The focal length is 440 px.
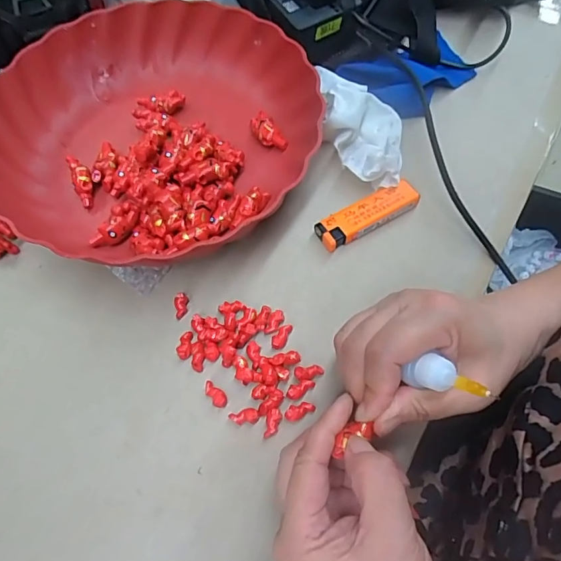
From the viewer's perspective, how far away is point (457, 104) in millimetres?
391

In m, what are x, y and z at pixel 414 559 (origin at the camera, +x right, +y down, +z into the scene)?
(0.056, 0.117, 0.181)

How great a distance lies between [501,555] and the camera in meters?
0.191

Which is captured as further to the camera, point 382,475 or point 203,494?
point 203,494

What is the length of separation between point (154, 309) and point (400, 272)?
0.581 ft

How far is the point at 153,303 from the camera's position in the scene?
309 millimetres

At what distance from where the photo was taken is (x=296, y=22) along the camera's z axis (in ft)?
1.229

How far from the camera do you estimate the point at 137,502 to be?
0.820 ft

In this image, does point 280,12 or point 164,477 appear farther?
point 280,12

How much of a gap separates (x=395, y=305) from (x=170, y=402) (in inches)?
6.01

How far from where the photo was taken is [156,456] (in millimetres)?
262

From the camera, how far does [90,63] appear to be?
0.393 meters

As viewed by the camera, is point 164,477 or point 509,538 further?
point 164,477

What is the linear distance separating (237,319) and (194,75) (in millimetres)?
234

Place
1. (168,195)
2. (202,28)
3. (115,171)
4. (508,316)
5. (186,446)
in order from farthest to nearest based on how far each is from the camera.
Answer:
(202,28) → (115,171) → (168,195) → (186,446) → (508,316)

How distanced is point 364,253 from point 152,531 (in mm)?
223

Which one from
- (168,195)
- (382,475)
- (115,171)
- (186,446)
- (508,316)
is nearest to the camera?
(382,475)

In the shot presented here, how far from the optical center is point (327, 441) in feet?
0.713

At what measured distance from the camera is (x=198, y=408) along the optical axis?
27.3 centimetres

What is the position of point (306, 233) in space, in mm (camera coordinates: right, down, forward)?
(20, -35, 330)

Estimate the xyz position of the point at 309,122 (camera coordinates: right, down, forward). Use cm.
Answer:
(2.2, -11.9, 33.5)

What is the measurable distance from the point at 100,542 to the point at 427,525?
23.8cm

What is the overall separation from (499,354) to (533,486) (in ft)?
0.203
